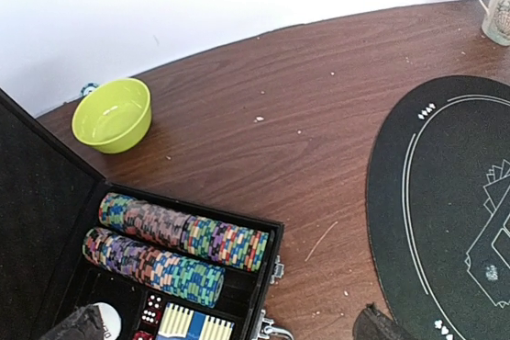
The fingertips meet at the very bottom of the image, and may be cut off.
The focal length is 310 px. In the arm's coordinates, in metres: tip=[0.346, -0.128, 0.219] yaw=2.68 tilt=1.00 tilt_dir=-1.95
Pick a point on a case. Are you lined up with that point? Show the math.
Case: pixel (11, 198)
Where the gripper would land if lowered vertically: (256, 338)
Offset right in the picture ≈ -0.228 m
Offset up in the picture ≈ 0.104 m
Picture right, in the arm's axes = (cos(yaw), sin(yaw)) = (cos(2.68), sin(2.68)) = (-0.895, 0.445)
Picture up, in the arm's axes = (-sin(yaw), cos(yaw)) = (-0.445, -0.895)
Move = offset right · picture right + offset up · picture up = -0.228 · (-0.895, 0.445) + 0.104 · (-0.445, -0.895) = (0.158, -0.195) m
Target = tip + move = (0.346, -0.128) + (0.158, -0.195) = (0.504, -0.323) m
Length of the move = √(0.158² + (-0.195)²) = 0.251 m
Lined up (within 0.02 m)? 0.251 ≥ 0.02, so no
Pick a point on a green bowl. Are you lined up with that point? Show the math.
Green bowl: pixel (111, 120)
Where the gripper would land if lowered vertically: (256, 338)
Offset right in the picture ≈ -0.192 m
Offset up in the picture ≈ 0.272 m
Picture right, in the arm's axes = (cos(yaw), sin(yaw)) = (cos(2.68), sin(2.68)) = (-0.895, 0.445)
Picture up, in the arm's axes = (-sin(yaw), cos(yaw)) = (-0.445, -0.895)
Move = offset right · picture right + offset up · picture up = -0.192 · (-0.895, 0.445) + 0.272 · (-0.445, -0.895) = (0.051, -0.329) m
Target = tip + move = (0.346, -0.128) + (0.051, -0.329) = (0.397, -0.457) m
Length of the move = √(0.051² + (-0.329)²) = 0.333 m
Lined up (within 0.02 m)? 0.333 ≥ 0.02, so no
